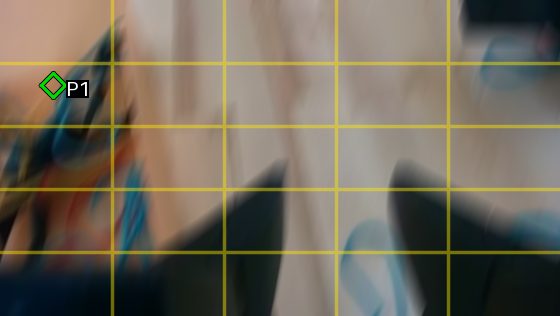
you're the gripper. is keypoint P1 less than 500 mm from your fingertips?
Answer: Yes.
